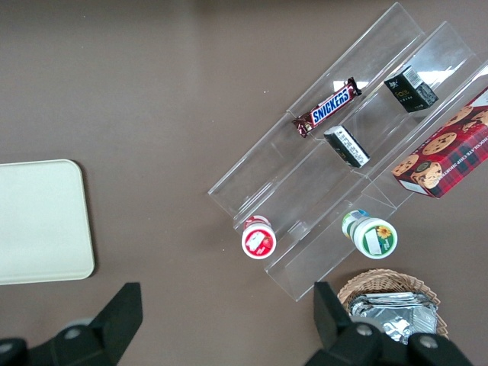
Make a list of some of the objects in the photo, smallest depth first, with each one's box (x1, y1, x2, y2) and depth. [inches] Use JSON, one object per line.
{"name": "white green lidded cup", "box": [342, 210, 397, 259], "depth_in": 14.9}
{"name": "small black box", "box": [384, 66, 438, 112], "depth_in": 17.8}
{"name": "chocolate candy bar", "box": [324, 126, 370, 168], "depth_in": 18.0}
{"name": "chocolate candy bar", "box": [293, 77, 361, 137], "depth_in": 20.7}
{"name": "clear plastic tray", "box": [209, 4, 480, 300], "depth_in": 24.6}
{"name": "wicker basket", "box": [338, 269, 448, 338], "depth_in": 24.6}

